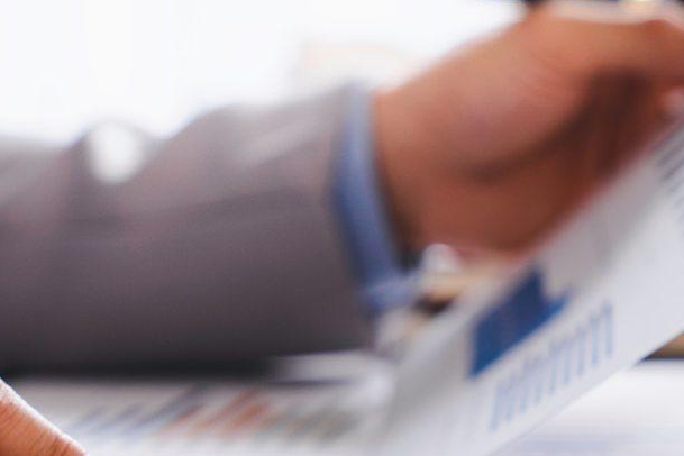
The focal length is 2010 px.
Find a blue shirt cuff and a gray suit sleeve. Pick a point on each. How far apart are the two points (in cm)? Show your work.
Blue shirt cuff: at (367, 216), depth ≈ 81.0 cm
Gray suit sleeve: at (114, 244), depth ≈ 80.7 cm
Difference in the image plane ≈ 10.2 cm
Depth difference = 81.0 − 80.7 = 0.3 cm
Distance = √(difference in the image plane² + depth difference²) = √(10.2² + 0.3²) = 10.2 cm
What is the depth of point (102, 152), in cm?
81.7
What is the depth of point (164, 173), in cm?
81.1
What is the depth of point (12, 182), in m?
0.814
